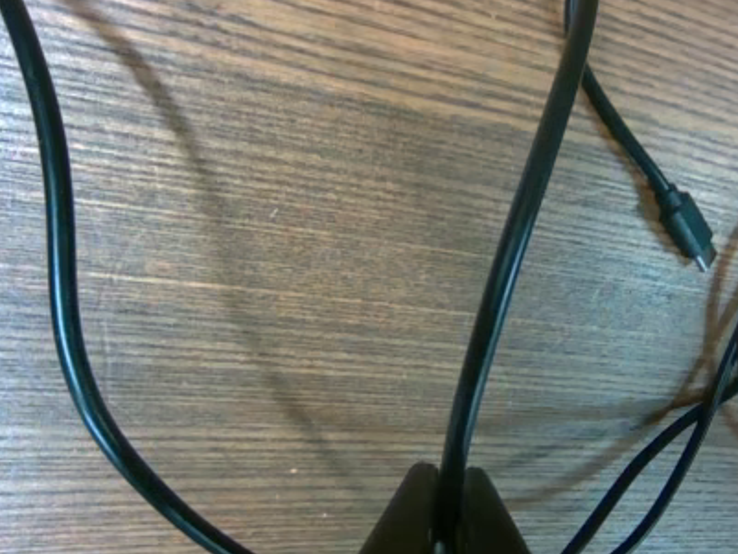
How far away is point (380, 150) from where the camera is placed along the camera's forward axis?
0.452ft

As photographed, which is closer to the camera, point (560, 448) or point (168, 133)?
point (168, 133)

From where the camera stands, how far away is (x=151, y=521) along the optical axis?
14.5cm

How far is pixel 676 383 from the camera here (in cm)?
16.6

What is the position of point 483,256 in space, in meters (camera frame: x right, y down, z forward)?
(0.029, -0.005, 0.147)

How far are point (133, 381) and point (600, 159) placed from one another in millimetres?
123

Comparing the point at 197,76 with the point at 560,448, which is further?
the point at 560,448

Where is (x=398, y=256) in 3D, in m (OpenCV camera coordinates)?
(0.008, -0.005, 0.143)

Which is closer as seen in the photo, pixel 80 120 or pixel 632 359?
pixel 80 120

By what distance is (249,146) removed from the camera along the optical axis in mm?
133

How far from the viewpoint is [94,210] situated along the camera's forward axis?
13.0 centimetres

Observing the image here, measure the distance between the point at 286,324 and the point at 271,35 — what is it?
0.063 meters

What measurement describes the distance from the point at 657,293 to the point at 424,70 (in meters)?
0.088

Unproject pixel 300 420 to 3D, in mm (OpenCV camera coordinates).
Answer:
(-16, 35, 147)

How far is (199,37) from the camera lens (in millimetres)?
127

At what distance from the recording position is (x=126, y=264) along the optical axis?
133 millimetres

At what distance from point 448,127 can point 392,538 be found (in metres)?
0.098

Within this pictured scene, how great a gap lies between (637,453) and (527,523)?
3.9 cm

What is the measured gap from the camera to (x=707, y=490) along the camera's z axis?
0.176 m

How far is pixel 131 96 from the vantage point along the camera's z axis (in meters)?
0.127

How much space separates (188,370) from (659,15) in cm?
14.3
